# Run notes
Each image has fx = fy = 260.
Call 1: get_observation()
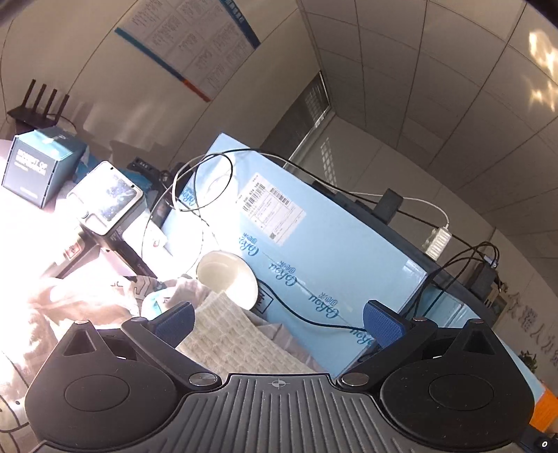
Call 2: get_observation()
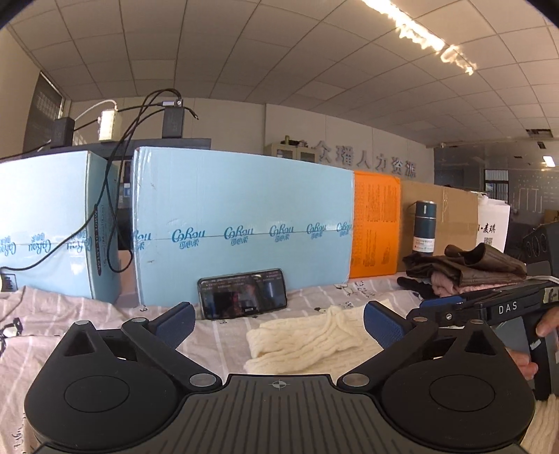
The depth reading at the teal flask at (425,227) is 0.6 m.
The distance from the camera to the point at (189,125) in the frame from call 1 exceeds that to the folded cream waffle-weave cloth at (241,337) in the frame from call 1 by 1.7 m.
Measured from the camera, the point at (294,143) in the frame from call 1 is 3.9 m away.
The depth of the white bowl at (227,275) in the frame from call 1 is 0.4 m.
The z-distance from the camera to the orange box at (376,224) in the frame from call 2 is 0.7 m.
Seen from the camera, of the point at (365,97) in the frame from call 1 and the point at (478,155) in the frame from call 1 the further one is the point at (365,97) in the frame from call 1.
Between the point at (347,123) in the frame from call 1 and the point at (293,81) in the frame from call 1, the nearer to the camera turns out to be the point at (293,81) in the frame from call 1.
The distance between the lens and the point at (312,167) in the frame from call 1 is 4.2 m.
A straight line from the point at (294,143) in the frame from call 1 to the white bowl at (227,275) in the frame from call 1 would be 3.8 m long.
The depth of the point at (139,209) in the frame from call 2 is 0.3 m.
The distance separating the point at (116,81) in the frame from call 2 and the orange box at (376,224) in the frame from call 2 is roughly 3.8 m.
